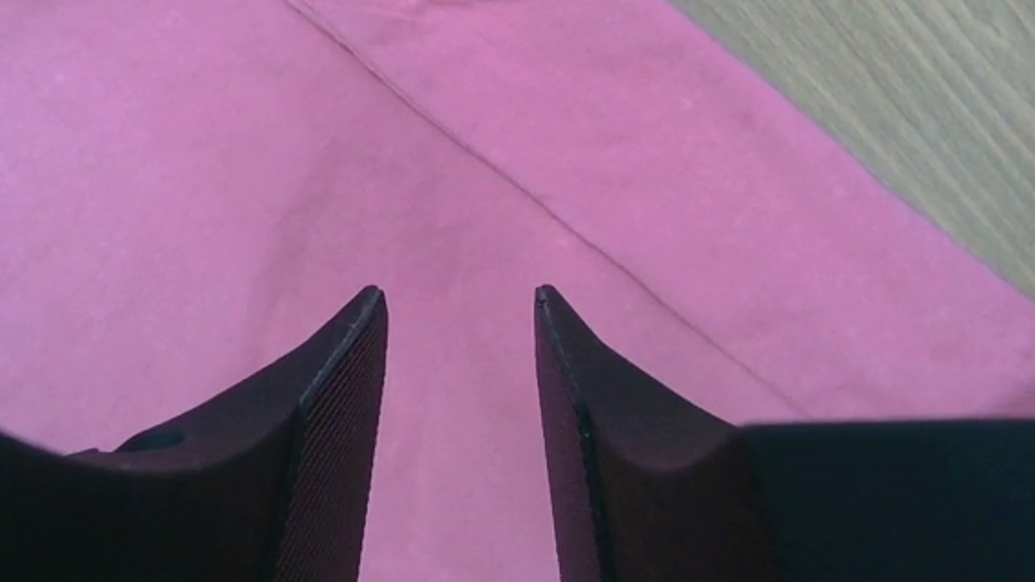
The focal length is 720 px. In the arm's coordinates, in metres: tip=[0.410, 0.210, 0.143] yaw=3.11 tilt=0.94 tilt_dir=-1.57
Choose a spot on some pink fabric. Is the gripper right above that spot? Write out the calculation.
Pink fabric: pixel (394, 83)
Going straight down, the gripper lands at: (485, 281)
Offset right in the image ~ -0.032 m
Offset up in the image ~ 0.075 m
Image right, in the arm's axes = (cos(yaw), sin(yaw)) = (cos(3.11), sin(3.11)) = (-1.000, 0.032)
Image up, in the arm's axes = (-sin(yaw), cos(yaw)) = (-0.032, -1.000)
Move = offset right * image right + offset up * image up = -0.032 * (-1.000, 0.032) + 0.075 * (-0.032, -1.000) = (0.030, -0.076) m
Target = tip + move = (0.410, 0.210) + (0.030, -0.076) = (0.440, 0.134) m
Length of the move = sqrt(0.030**2 + (-0.076)**2) = 0.082 m
Lined up (within 0.02 m)? 0.082 >= 0.02, so no
